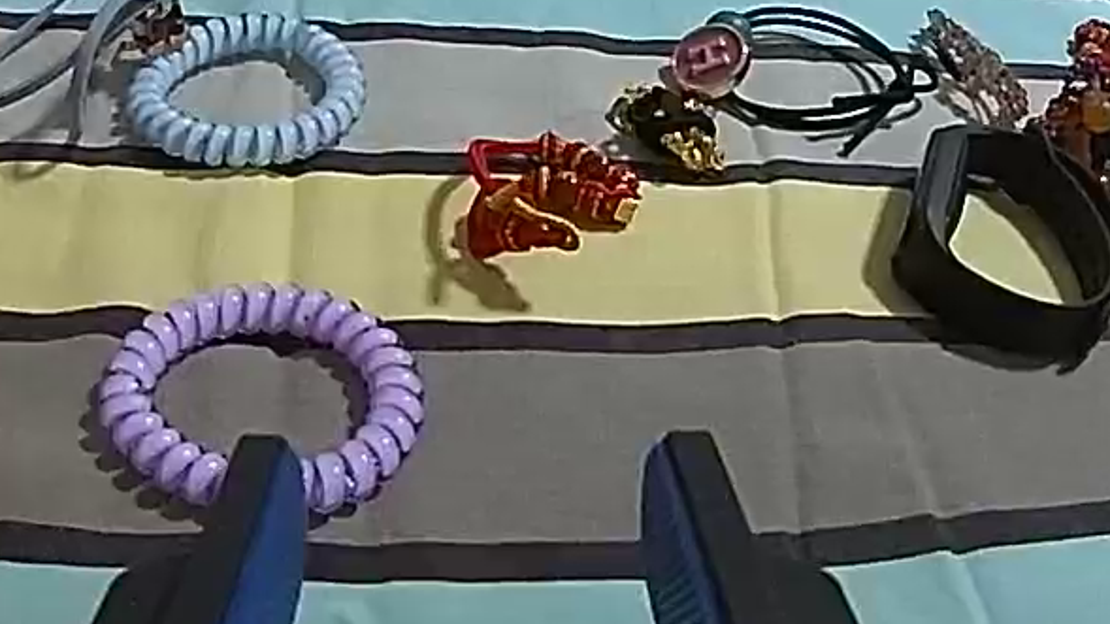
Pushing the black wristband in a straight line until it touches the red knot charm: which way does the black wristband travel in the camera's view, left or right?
Left.
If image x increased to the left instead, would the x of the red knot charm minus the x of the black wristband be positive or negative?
Positive.
